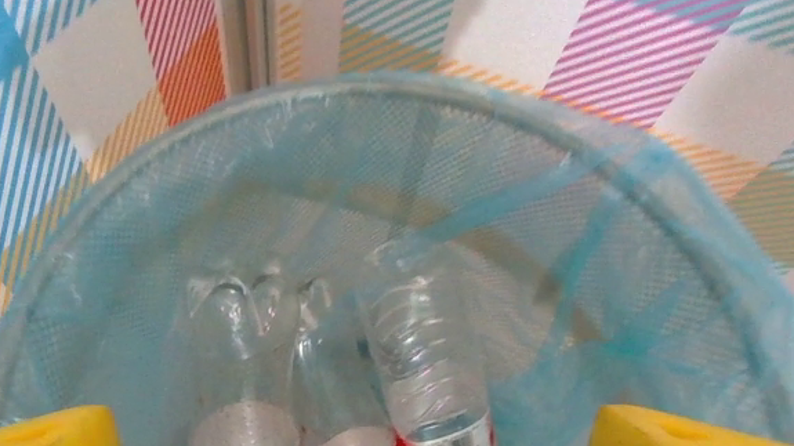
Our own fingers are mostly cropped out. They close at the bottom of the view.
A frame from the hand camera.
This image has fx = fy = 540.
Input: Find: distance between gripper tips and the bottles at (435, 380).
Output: about 9.5 inches
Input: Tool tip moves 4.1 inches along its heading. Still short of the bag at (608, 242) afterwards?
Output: yes
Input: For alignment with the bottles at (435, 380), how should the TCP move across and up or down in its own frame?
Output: right by 2.0 inches, down by 5.9 inches
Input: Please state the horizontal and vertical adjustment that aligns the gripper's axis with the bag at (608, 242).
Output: right by 4.5 inches, down by 1.4 inches
